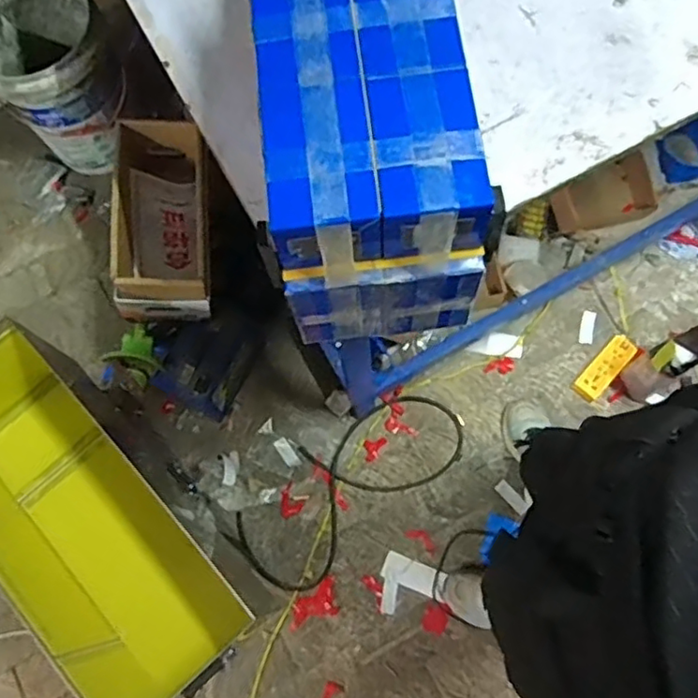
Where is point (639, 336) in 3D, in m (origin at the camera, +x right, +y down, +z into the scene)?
(0.718, -0.027, 1.512)

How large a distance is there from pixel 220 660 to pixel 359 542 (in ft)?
1.62

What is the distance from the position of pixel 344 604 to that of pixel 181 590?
0.37 metres

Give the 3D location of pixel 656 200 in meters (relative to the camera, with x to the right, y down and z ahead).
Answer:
(0.801, -0.383, 1.620)

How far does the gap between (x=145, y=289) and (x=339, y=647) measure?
85.7 cm

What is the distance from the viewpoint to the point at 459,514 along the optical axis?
137.6 cm

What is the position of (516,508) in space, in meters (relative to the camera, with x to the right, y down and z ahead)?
(0.383, 0.365, 1.370)

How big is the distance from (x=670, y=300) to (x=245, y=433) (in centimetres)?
108.7

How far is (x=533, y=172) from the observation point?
81.4 cm

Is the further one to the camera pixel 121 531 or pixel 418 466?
pixel 418 466

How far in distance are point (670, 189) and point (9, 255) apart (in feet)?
5.68

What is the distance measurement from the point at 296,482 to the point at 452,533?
1.236ft

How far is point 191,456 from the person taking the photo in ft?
4.70

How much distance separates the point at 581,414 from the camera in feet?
4.75

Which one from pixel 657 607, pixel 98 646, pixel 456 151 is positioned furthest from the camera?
pixel 98 646

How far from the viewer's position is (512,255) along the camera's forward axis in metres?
1.54

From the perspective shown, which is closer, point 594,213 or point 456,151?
point 456,151

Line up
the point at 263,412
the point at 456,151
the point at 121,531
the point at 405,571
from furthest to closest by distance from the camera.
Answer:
the point at 263,412
the point at 405,571
the point at 121,531
the point at 456,151

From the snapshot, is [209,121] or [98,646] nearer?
[209,121]

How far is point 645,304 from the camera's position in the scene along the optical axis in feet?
4.96

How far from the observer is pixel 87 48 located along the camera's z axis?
146.9cm

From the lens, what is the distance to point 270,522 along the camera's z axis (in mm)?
1392

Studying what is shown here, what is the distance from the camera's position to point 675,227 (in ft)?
4.85
